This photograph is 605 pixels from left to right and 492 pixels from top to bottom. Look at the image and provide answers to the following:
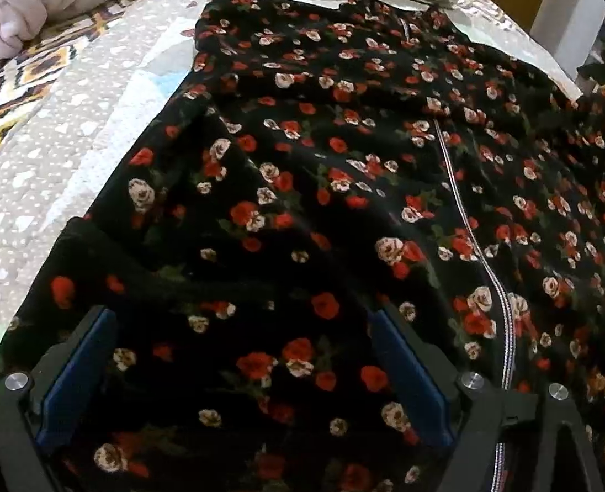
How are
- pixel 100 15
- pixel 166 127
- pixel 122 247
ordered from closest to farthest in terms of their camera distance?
pixel 122 247, pixel 166 127, pixel 100 15

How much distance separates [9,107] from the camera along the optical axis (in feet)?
0.753

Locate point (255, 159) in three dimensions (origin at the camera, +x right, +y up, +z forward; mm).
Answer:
(-31, 58, 221)

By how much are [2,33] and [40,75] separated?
0.407 feet

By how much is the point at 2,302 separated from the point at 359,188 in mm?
227

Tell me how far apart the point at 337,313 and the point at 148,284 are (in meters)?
0.098

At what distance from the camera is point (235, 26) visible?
31.0 cm

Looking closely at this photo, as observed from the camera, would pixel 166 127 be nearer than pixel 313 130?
Yes

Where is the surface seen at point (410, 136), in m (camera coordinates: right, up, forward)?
(0.093, 0.088, 0.263)

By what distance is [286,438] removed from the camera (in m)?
0.131

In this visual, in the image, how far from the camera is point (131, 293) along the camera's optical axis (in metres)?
0.148

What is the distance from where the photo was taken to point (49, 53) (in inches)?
11.43

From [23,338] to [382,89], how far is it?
306mm

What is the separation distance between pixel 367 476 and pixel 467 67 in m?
0.405

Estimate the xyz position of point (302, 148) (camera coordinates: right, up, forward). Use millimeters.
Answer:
(1, 66, 225)

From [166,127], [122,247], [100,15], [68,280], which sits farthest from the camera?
[100,15]

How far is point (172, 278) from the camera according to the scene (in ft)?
0.552

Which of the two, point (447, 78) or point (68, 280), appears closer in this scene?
point (68, 280)

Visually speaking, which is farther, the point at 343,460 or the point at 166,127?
the point at 166,127

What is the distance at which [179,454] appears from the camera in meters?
0.116

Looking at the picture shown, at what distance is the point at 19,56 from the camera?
28.6 centimetres

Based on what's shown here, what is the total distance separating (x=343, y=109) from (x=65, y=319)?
0.831ft

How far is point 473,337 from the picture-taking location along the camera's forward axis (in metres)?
0.158
